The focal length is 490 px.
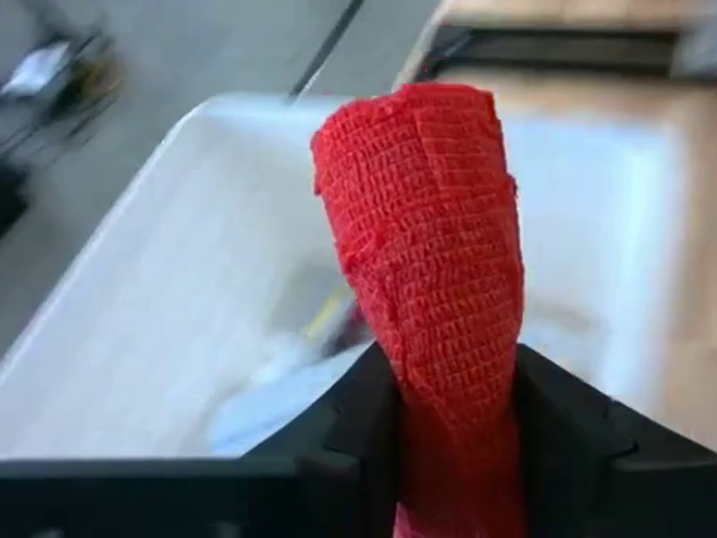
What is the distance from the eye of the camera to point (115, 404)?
335 mm

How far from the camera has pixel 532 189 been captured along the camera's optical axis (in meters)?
0.281

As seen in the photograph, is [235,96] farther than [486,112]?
Yes

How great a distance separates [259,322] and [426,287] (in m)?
0.362

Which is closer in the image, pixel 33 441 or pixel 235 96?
pixel 33 441

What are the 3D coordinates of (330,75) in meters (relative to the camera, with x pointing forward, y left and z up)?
(2.190, 0.119, 0.865)

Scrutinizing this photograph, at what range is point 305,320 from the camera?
0.411 meters

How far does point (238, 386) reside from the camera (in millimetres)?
424

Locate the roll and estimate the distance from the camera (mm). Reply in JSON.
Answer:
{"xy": [426, 224], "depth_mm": 83}

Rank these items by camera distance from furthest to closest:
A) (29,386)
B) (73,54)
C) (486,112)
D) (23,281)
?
(73,54) > (23,281) > (29,386) > (486,112)

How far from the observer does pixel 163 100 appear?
2.562m

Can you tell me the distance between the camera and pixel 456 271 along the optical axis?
0.271 ft

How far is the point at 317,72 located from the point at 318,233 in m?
2.005

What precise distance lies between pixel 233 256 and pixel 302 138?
11.4 centimetres

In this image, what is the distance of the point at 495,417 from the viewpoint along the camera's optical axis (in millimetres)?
82

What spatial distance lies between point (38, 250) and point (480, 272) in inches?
103.76

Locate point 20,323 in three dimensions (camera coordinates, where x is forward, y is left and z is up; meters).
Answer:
(2.096, 1.368, -0.222)

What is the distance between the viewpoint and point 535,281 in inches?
14.38
